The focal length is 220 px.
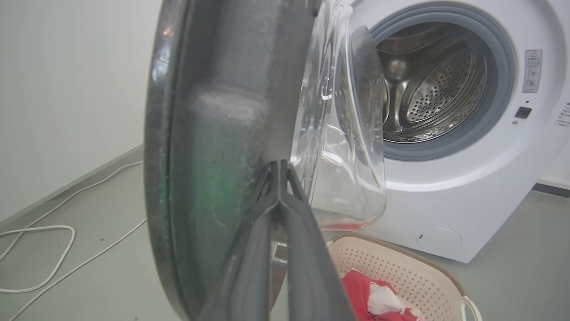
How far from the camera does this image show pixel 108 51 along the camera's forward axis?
0.75 metres

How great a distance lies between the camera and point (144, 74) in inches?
35.04

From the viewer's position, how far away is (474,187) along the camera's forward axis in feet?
1.69

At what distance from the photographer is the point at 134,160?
1018 mm

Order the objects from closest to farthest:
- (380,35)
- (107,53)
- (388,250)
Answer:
1. (380,35)
2. (388,250)
3. (107,53)

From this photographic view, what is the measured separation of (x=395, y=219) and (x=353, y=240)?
6.84 inches

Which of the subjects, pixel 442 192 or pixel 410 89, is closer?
pixel 442 192

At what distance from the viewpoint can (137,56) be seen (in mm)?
846

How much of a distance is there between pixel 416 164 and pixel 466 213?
18.8 centimetres

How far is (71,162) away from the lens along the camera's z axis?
0.74 metres

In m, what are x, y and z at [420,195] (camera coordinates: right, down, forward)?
(0.360, 0.108, 0.571)

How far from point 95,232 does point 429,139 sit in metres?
1.03

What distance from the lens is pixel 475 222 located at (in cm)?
55.8

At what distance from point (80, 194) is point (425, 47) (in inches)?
53.71

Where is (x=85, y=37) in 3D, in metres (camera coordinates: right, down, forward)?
(-0.633, -0.373, 0.669)

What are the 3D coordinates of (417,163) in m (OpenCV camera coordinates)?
(0.339, 0.024, 0.551)

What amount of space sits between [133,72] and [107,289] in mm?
752

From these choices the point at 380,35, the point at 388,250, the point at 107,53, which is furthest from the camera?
the point at 107,53

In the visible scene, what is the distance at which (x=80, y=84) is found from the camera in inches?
27.58

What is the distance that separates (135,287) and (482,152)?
916mm

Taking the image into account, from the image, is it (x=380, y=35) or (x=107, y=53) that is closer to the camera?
(x=380, y=35)

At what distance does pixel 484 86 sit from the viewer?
0.45 m

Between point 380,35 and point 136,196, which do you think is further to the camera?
point 136,196
